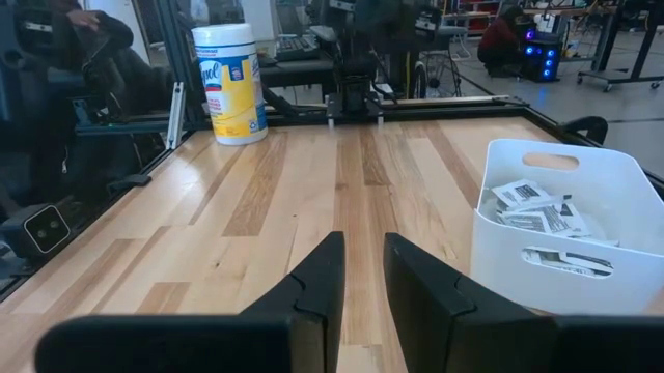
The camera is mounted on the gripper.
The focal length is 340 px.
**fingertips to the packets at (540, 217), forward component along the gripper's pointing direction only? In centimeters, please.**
22.8cm.

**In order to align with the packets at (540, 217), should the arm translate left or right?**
Right.

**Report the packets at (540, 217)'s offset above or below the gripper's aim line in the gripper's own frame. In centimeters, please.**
Down: 10.0cm.

